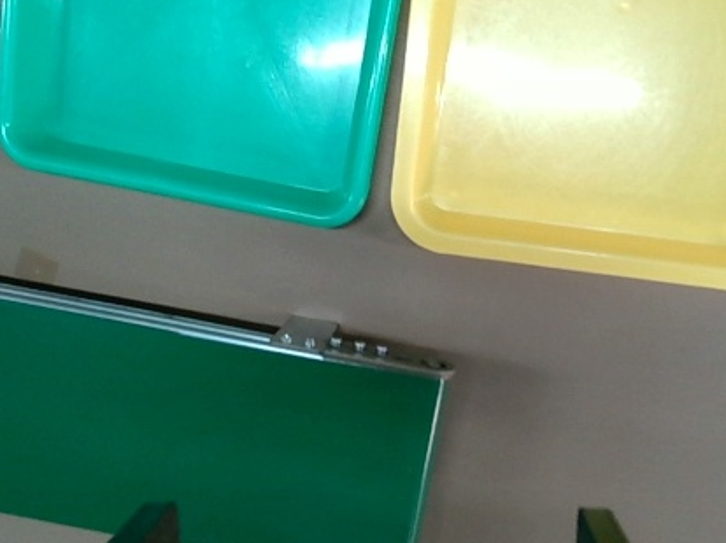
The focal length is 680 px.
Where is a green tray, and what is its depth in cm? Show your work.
Position in the image: (204, 2)
Endpoints: (1, 18), (392, 41)
Span in pixels = √((392 - 1)² + (41 - 18)²) = 392 px
Real span ≈ 25.2 cm
Depth = focal length · real span / span in pixels = 680 · 25.2 / 392 = 43.7 cm
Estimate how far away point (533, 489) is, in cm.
50.0
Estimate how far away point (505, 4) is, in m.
0.432
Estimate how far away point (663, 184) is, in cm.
45.0
